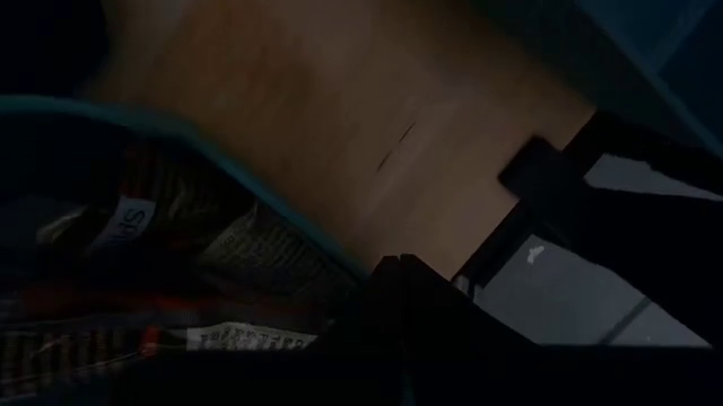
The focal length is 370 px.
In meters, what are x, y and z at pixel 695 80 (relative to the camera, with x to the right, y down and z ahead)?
(0.132, -0.050, 0.144)

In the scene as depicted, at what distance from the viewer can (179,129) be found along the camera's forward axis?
0.379 feet

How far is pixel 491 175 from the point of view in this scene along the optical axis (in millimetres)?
164

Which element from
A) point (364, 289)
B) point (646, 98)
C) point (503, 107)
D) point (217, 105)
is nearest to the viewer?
point (364, 289)

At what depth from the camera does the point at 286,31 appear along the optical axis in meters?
0.119

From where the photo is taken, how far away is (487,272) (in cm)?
18.5

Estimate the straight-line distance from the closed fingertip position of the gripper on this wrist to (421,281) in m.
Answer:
0.027

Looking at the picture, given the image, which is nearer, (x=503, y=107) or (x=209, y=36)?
(x=209, y=36)

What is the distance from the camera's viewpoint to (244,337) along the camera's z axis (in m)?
0.116

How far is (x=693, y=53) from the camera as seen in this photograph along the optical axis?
0.149m

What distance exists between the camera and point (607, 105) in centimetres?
14.2

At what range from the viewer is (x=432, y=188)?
159 mm

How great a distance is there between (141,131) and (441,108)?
10.5cm

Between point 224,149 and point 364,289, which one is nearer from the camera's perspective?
point 364,289

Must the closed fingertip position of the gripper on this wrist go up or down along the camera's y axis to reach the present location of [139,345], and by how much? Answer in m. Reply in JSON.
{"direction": "down", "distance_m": 0.021}

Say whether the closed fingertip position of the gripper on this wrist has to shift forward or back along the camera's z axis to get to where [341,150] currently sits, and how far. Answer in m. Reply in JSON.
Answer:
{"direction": "forward", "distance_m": 0.031}

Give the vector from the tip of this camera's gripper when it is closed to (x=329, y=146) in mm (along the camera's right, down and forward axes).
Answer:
(-23, -42, 30)

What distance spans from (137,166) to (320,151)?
6.0 centimetres

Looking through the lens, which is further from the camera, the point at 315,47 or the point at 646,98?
the point at 315,47

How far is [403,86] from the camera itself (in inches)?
5.39

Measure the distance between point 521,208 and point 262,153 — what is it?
12.0cm

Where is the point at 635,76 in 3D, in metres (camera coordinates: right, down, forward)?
(0.070, -0.034, 0.094)

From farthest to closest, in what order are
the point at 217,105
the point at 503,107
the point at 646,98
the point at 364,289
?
the point at 503,107
the point at 217,105
the point at 646,98
the point at 364,289

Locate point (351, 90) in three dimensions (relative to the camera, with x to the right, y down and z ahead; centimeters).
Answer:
(-0.4, -4.2, 13.2)

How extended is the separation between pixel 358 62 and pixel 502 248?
11.3cm

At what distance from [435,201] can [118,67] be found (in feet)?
0.412

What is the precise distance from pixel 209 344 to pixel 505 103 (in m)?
0.141
